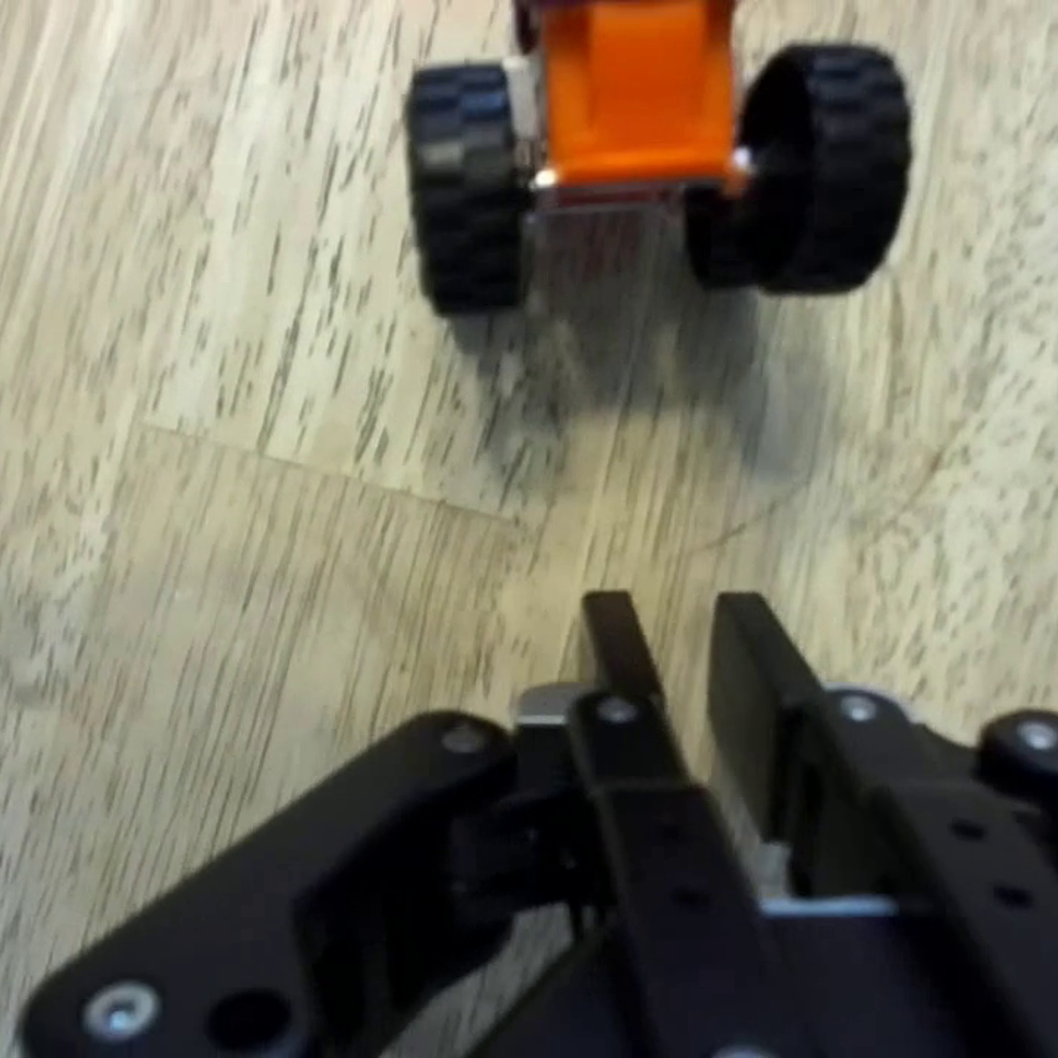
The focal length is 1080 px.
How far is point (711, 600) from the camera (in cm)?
17.2
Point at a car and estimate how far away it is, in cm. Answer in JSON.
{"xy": [603, 122], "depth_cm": 11.6}
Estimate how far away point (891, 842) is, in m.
0.10
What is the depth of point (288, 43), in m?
0.17
